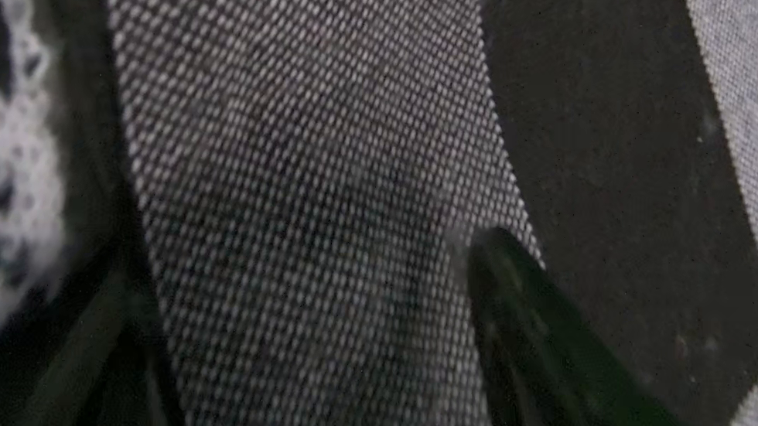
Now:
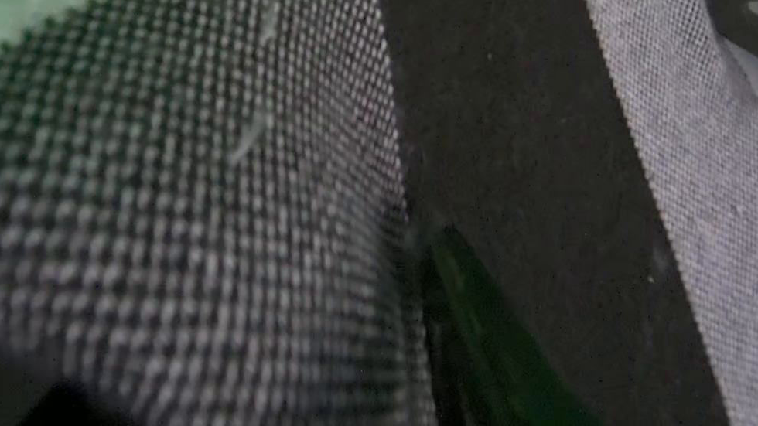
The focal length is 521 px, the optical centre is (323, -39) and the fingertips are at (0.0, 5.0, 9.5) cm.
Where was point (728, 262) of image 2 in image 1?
out of view
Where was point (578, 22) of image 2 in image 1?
out of view
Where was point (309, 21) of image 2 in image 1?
out of view
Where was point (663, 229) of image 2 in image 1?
[714, 100]
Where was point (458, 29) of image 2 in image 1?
out of view
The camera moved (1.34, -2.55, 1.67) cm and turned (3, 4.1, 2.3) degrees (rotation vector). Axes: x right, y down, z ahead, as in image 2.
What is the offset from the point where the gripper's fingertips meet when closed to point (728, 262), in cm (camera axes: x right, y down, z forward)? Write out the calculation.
In image 1: out of view, so can't triangulate
Depth by eye ~ 13.8 cm
Right of the camera ~ 10.8 cm
Down from the camera ~ 7.5 cm
Offset = (right, down, depth) - fingertips = (10.8, 7.5, 13.8) - (0.0, 5.0, 9.5) = (10.8, 2.5, 4.3) cm
Is that point where the fingertips would close? no
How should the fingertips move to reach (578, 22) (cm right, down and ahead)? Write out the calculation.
In image 1: out of view, so can't triangulate
Depth by eye ~ 13.4 cm
Right of the camera = (x - centre x) * depth / focal length = (578 - 323) * 13.4 / 521 = 6.6 cm
Down from the camera = (y - centre y) * depth / focal length = (22 - (-39)) * 13.4 / 521 = 1.6 cm
Offset = (right, down, depth) - fingertips = (6.6, 1.6, 13.4) - (0.0, 5.0, 9.5) = (6.6, -3.4, 3.9) cm
Is that point where the fingertips would close? no
